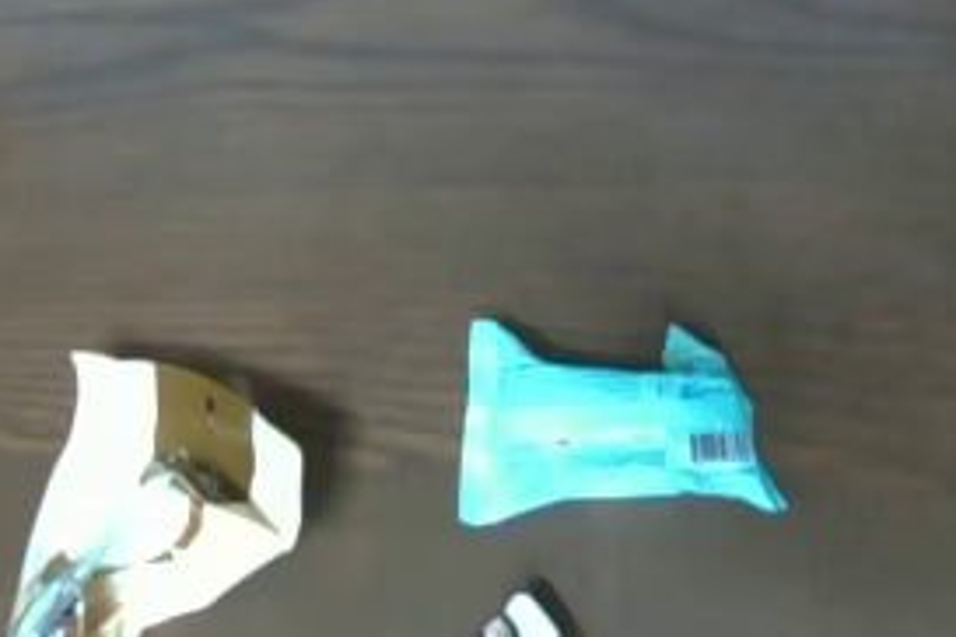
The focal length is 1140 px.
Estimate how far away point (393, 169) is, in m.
0.567
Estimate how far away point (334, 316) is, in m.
0.544
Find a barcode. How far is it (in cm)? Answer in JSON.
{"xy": [723, 446], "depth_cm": 42.7}
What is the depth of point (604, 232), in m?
0.516
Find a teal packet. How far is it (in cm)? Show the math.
Position in the image: (583, 432)
Edges: (467, 421), (751, 421)
Apparent span = 751 − 467 = 284 px
True span ≈ 11.0 cm
Depth = focal length × true span / apparent span = 1140 × 11.0 / 284 = 44.2 cm
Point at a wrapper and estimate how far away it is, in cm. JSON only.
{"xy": [169, 502], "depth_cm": 47.6}
